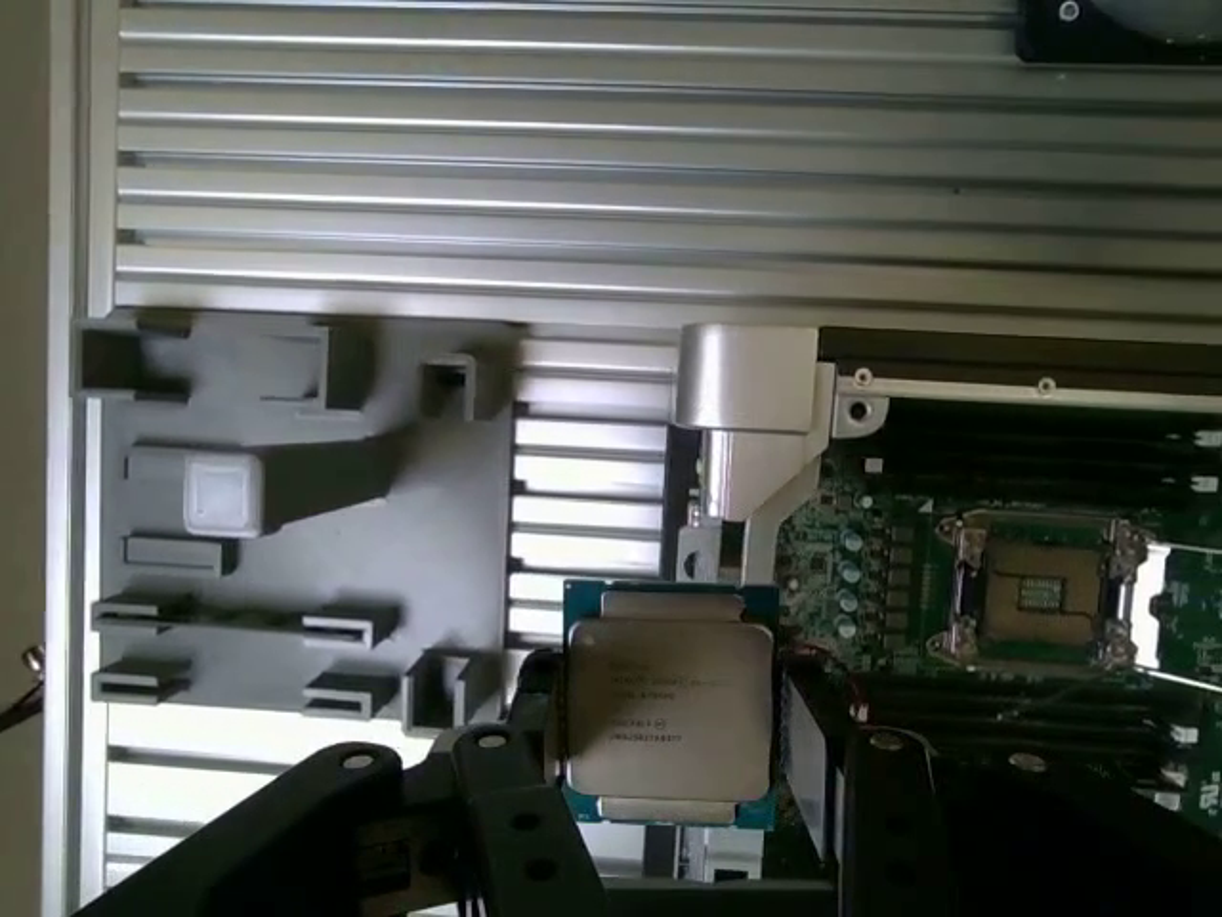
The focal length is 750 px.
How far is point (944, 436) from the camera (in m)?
0.35
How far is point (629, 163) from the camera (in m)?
0.37
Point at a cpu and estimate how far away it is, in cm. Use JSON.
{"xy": [667, 703], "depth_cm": 14.6}
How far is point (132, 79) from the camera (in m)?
0.38
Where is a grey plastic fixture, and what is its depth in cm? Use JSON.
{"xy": [266, 514], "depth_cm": 24.5}
